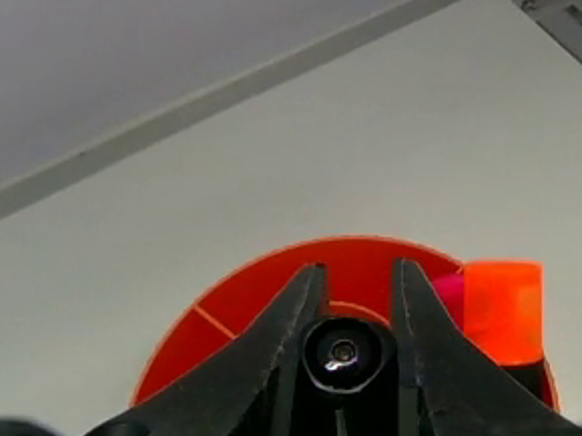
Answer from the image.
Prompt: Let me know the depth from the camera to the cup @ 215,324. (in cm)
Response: 30.6 centimeters

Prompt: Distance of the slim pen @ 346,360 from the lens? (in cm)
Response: 10.9 centimeters

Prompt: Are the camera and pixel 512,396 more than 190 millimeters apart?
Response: No

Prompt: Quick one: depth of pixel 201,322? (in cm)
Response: 30.5 centimeters

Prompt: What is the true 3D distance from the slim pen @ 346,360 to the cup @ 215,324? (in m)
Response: 0.200 meters

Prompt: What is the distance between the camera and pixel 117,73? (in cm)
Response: 49.7 centimeters

